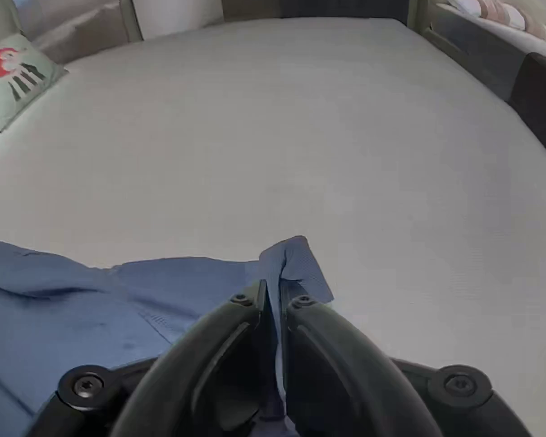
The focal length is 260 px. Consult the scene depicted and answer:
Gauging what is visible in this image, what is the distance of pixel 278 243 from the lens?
241mm

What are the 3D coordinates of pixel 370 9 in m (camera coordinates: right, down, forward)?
(0.962, -1.989, 1.791)

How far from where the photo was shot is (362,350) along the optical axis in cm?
7.0

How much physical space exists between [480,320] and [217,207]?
0.286 meters

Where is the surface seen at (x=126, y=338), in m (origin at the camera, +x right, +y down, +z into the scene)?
(-0.108, 0.093, 0.161)

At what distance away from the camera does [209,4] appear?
1.761 m

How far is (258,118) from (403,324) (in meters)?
0.326

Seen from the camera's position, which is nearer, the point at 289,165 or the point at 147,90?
the point at 289,165

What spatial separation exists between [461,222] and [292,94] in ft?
1.087

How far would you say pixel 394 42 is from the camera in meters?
0.573

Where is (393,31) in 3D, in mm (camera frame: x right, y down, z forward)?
(419, -624, 649)

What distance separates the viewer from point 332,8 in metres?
1.818

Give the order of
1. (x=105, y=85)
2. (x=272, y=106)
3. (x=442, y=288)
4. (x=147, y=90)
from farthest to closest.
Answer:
(x=105, y=85) > (x=147, y=90) > (x=272, y=106) > (x=442, y=288)

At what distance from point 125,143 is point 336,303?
38.5 centimetres

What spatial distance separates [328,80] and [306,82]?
41 mm

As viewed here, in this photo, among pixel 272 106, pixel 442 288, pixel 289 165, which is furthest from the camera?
pixel 272 106

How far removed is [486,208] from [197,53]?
746 mm

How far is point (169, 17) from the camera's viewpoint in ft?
5.957

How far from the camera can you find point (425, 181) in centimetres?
26.7

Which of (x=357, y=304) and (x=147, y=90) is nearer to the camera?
(x=357, y=304)

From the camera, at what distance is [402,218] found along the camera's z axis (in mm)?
243

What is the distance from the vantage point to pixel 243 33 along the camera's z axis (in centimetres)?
68.9

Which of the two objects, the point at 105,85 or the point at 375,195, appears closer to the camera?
the point at 375,195
